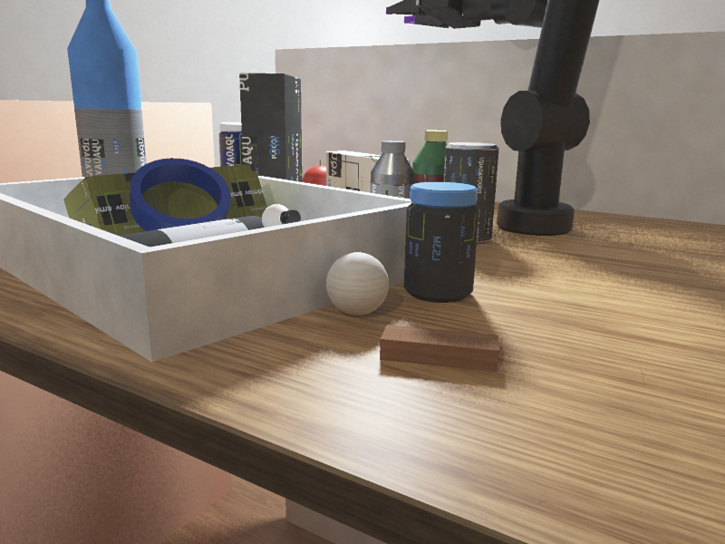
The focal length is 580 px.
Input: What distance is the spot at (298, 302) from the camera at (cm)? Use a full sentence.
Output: Looking through the camera, the spot at (298, 302) is about 47.3 centimeters away.
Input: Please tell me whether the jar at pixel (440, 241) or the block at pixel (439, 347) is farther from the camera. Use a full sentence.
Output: Of the jar at pixel (440, 241) and the block at pixel (439, 347), the more remote from the camera is the jar.
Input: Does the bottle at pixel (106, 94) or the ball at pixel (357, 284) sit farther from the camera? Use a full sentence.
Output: Comparing how far the bottle at pixel (106, 94) and the ball at pixel (357, 284) are from the camera, the farther is the bottle.
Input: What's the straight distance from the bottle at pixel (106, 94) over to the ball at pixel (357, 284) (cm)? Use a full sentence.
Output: The distance separating the bottle at pixel (106, 94) and the ball at pixel (357, 284) is roughly 53.0 centimeters.
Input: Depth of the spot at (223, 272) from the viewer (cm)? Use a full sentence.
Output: From where the picture was taken, the spot at (223, 272) is about 41.4 centimeters away.
